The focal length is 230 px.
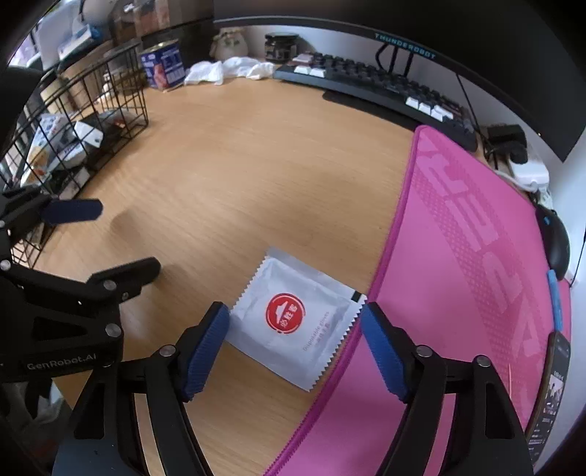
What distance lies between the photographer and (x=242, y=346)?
0.11 meters

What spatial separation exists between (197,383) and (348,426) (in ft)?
0.27

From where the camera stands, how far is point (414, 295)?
126 mm

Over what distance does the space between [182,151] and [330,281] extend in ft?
0.59

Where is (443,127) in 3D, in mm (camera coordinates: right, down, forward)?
(198, -155, 216)

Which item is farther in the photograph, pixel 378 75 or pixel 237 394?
pixel 378 75

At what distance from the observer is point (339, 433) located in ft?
0.29

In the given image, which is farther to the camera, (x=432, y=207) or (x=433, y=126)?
(x=433, y=126)

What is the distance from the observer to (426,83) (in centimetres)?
26.0

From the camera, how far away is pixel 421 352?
6.8cm

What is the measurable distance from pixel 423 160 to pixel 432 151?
3.1 cm

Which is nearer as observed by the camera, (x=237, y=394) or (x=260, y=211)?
(x=237, y=394)

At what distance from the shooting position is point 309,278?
130mm

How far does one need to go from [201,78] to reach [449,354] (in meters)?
0.45

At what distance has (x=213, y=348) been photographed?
9.0cm

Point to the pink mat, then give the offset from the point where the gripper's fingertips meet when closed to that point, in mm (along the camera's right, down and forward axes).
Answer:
(476, 256), offset (152, -28, 12)

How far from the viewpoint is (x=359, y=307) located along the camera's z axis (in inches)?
4.78

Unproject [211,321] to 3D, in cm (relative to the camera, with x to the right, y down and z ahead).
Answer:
(-3.6, 3.4, 9.3)
